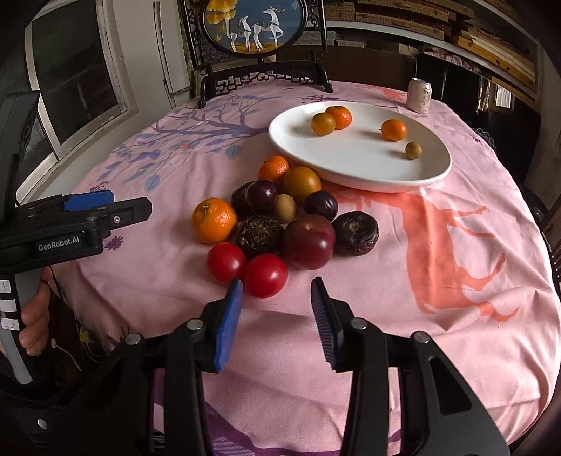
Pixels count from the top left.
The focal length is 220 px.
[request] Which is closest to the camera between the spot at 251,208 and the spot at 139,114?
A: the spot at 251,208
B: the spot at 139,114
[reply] A: the spot at 251,208
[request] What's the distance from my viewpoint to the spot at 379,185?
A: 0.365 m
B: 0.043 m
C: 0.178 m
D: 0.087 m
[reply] C: 0.178 m
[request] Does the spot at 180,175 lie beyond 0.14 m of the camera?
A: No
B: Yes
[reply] B: Yes
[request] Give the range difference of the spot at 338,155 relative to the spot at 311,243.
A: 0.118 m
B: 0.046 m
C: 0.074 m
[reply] A: 0.118 m
